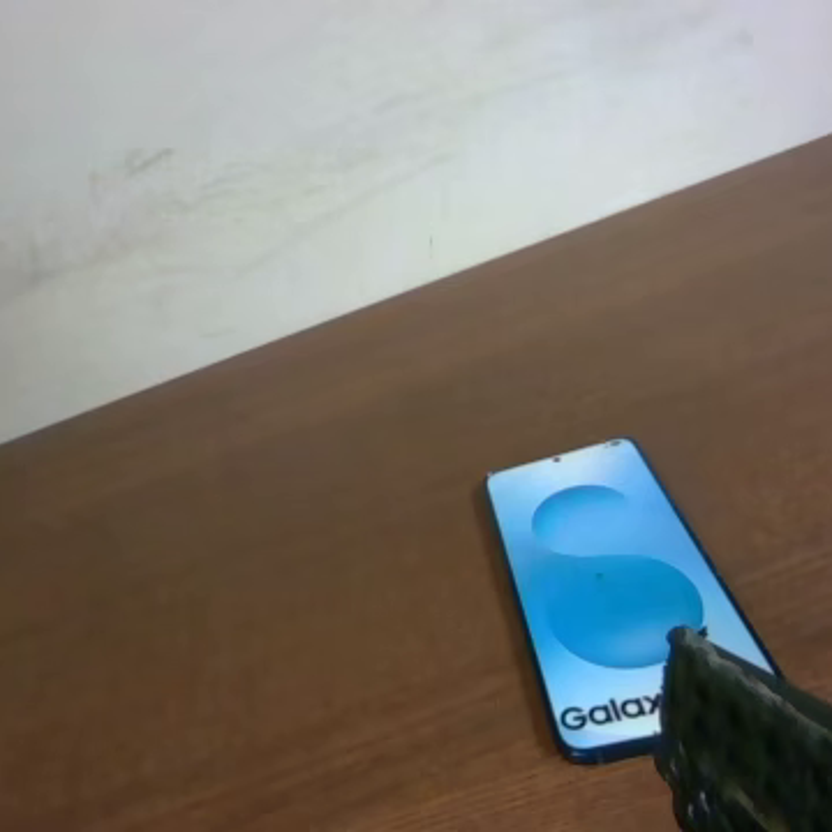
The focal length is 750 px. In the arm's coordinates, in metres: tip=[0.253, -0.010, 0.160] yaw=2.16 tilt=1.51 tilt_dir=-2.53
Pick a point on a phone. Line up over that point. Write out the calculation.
Phone: pixel (615, 578)
Spot straight below the gripper: below the picture
Error right in the picture ≈ 0.074 m
Error up in the picture ≈ 0.161 m
Picture right, in the arm's axes = (cos(yaw), sin(yaw)) = (cos(2.16), sin(2.16)) = (-0.556, 0.831)
Picture up, in the arm's axes = (-sin(yaw), cos(yaw)) = (-0.831, -0.556)
Move = error right × picture right + error up × picture up = 0.074 × (-0.556, 0.831) + 0.161 × (-0.831, -0.556) = (-0.175, -0.028) m
Target = tip + move = (0.253, -0.010) + (-0.175, -0.028) = (0.078, -0.038) m
Length of the move = √((-0.175)² + (-0.028)²) = 0.177 m
Lined up to begin with (within 0.02 m)? 0.177 ≥ 0.02, so no
